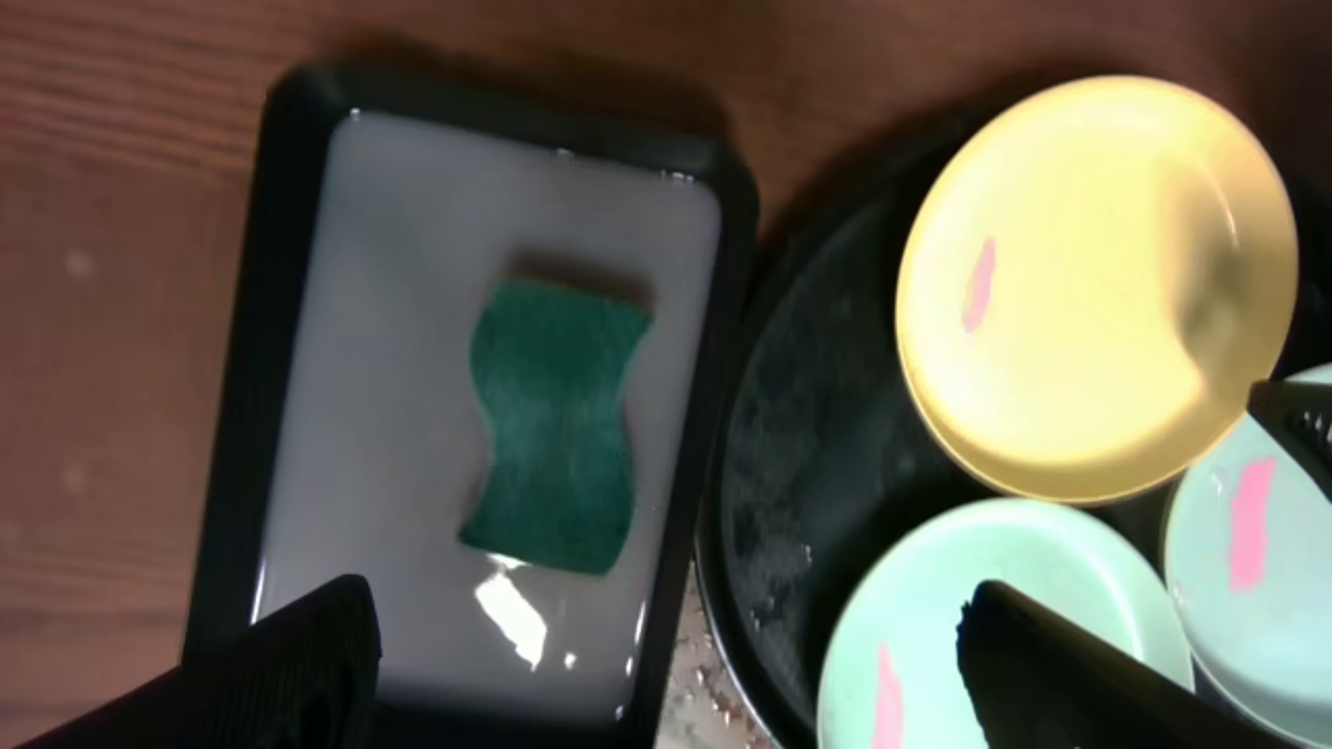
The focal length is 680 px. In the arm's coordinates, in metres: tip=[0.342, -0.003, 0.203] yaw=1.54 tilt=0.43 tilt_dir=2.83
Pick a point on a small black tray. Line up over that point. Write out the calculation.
Small black tray: pixel (835, 475)
Going straight down, the gripper lands at: (612, 435)
Offset right in the image ≈ 0.105 m
Offset up in the image ≈ -0.023 m
Image right, in the arm's axes = (cos(yaw), sin(yaw)) = (cos(1.54), sin(1.54)) = (0.031, 1.000)
Image up, in the arm's axes = (-sin(yaw), cos(yaw)) = (-1.000, 0.031)
Move = offset right × image right + offset up × image up = 0.105 × (0.031, 1.000) + (-0.023) × (-1.000, 0.031) = (0.026, 0.104) m
Target = tip + move = (0.342, -0.003) + (0.026, 0.104) = (0.368, 0.101) m
Distance to move = √(0.026² + 0.104²) = 0.107 m
Already lined up (within 0.02 m)? 0.107 ≥ 0.02, so no
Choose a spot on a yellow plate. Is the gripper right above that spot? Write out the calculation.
Yellow plate: pixel (1104, 259)
Going straight down, the gripper lands at: (612, 435)
Offset right in the image ≈ 0.229 m
Offset up in the image ≈ 0.079 m
Image right, in the arm's axes = (cos(yaw), sin(yaw)) = (cos(1.54), sin(1.54)) = (0.031, 1.000)
Image up, in the arm's axes = (-sin(yaw), cos(yaw)) = (-1.000, 0.031)
Move = offset right × image right + offset up × image up = 0.229 × (0.031, 1.000) + 0.079 × (-1.000, 0.031) = (-0.072, 0.231) m
Target = tip + move = (0.342, -0.003) + (-0.072, 0.231) = (0.270, 0.228) m
Distance to move = √((-0.072)² + 0.231²) = 0.242 m
Lined up (within 0.02 m)? 0.242 ≥ 0.02, so no
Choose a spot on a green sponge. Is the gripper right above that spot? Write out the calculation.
Green sponge: pixel (556, 333)
Going straight down, the gripper lands at: (612, 435)
Offset right in the image ≈ -0.022 m
Offset up in the image ≈ 0.042 m
Image right, in the arm's axes = (cos(yaw), sin(yaw)) = (cos(1.54), sin(1.54)) = (0.031, 1.000)
Image up, in the arm's axes = (-sin(yaw), cos(yaw)) = (-1.000, 0.031)
Move = offset right × image right + offset up × image up = -0.022 × (0.031, 1.000) + 0.042 × (-1.000, 0.031) = (-0.043, -0.021) m
Target = tip + move = (0.342, -0.003) + (-0.043, -0.021) = (0.299, -0.024) m
Distance to move = √((-0.043)² + (-0.021)²) = 0.048 m
Lined up (within 0.02 m)? 0.048 ≥ 0.02, so no
